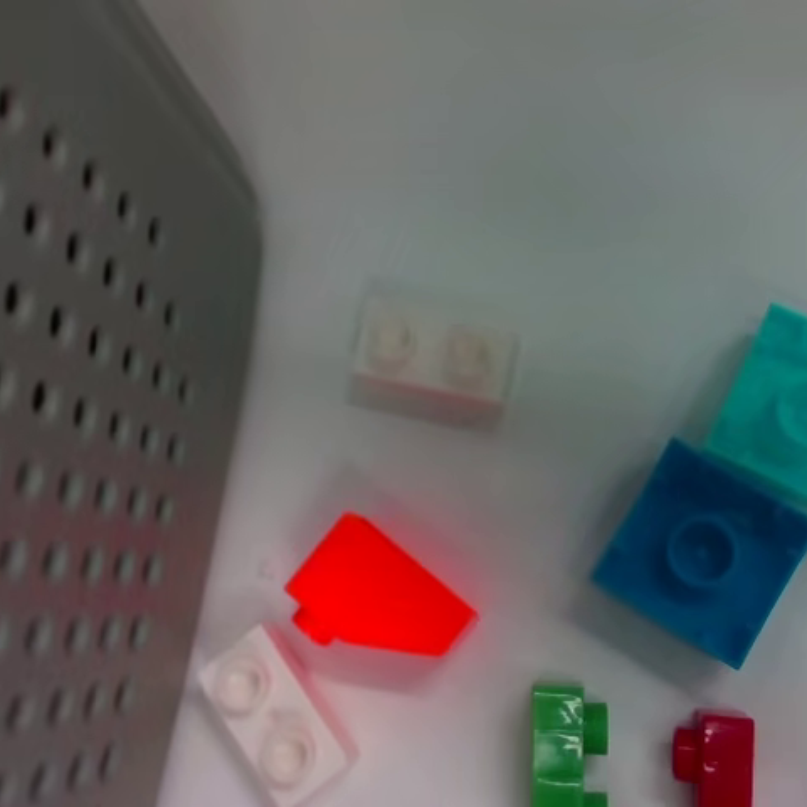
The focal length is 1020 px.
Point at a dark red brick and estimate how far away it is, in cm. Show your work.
Pixel: (715, 750)
Opposite edges: (671, 759), (754, 759)
Size in pixels = 754 − 671 = 83 px
True size ≈ 1.5 cm
Distance = focal length × true size ÷ size in pixels = 1020 × 1.5 ÷ 83 = 18.4 cm
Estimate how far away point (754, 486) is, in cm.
19.4
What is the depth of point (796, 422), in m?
0.198
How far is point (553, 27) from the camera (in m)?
0.226
